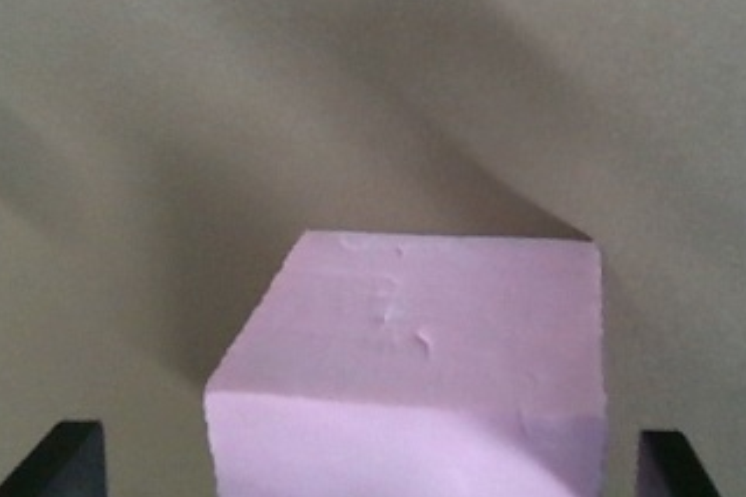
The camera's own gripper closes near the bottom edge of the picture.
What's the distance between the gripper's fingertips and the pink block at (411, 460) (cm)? 2.7
